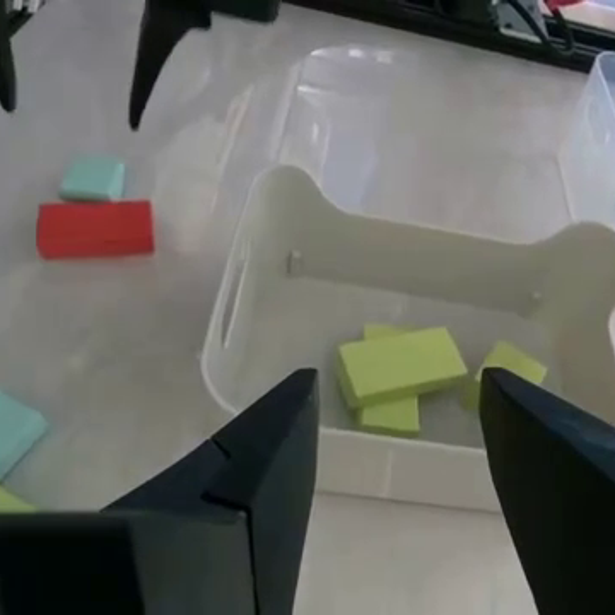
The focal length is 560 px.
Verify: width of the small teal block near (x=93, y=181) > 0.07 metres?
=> No
